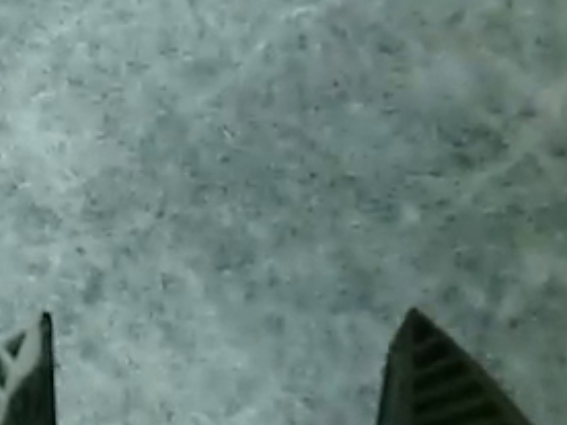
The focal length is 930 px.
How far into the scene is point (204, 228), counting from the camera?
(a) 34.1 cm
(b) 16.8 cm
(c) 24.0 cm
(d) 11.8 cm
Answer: b
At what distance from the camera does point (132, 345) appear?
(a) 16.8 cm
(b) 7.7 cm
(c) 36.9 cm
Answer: a
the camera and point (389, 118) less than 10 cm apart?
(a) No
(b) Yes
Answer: a
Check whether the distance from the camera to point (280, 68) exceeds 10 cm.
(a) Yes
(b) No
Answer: a
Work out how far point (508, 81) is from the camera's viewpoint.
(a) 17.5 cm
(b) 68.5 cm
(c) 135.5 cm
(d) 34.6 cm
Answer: a
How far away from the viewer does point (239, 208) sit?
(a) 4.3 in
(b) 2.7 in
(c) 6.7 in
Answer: c
